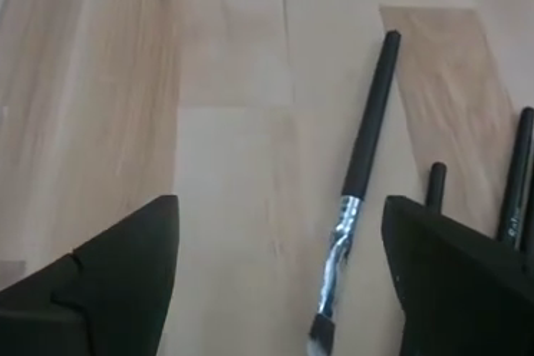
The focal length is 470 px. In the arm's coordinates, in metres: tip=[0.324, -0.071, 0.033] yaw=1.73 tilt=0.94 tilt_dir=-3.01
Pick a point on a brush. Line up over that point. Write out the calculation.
Brush: at (320, 345)
Spot straight below the gripper: (275, 275)
Offset right in the picture ≈ 0.013 m
Offset up in the picture ≈ -0.020 m
Picture right, in the arm's axes = (cos(yaw), sin(yaw)) = (cos(1.73), sin(1.73)) = (-0.159, 0.987)
Picture up, in the arm's axes = (-sin(yaw), cos(yaw)) = (-0.987, -0.159)
Move = offset right · picture right + offset up · picture up = 0.013 · (-0.159, 0.987) + (-0.020) · (-0.987, -0.159) = (0.018, 0.016) m
Goal = tip + move = (0.324, -0.071) + (0.018, 0.016) = (0.342, -0.055) m
Length of the move = √(0.018² + 0.016²) = 0.024 m
Lined up already (within 0.02 m)? 0.024 ≥ 0.02, so no
